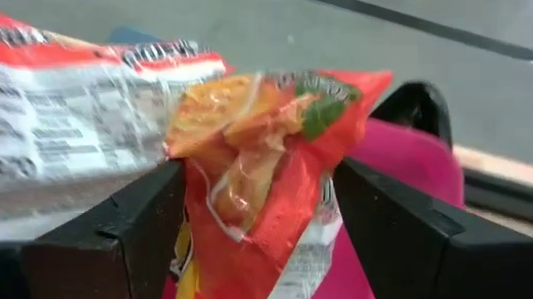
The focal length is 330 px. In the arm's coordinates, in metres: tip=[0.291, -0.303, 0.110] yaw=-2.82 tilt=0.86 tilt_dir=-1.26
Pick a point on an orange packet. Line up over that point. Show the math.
Orange packet: pixel (259, 175)
Going straight down, the gripper lands at: (267, 176)
Offset right in the image ≈ -0.003 m
Offset up in the image ≈ -0.003 m
Image right, in the arm's axes = (cos(yaw), sin(yaw)) = (cos(-2.82), sin(-2.82)) = (-0.949, -0.316)
Image up, in the arm's axes = (-sin(yaw), cos(yaw)) = (0.316, -0.949)
Move = offset right × image right + offset up × image up = -0.003 × (-0.949, -0.316) + (-0.003) × (0.316, -0.949) = (0.002, 0.004) m
Goal = tip + move = (0.291, -0.303) + (0.002, 0.004) = (0.293, -0.299) m
Distance to move = √(0.002² + 0.004²) = 0.004 m
Lined up to begin with (within 0.02 m)? 0.004 < 0.02, so yes
